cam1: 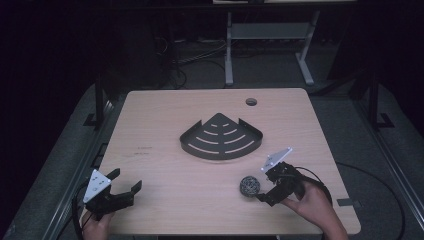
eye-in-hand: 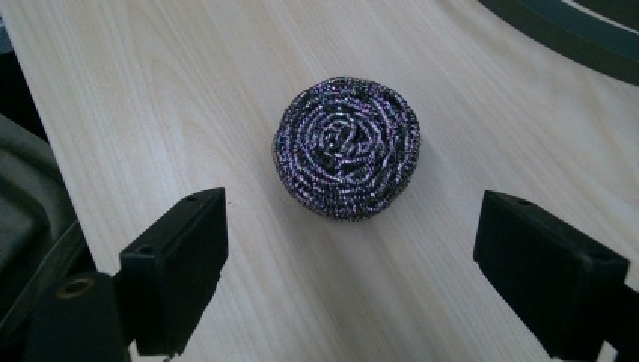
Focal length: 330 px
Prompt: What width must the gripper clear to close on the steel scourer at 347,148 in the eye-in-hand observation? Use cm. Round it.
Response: 6 cm.

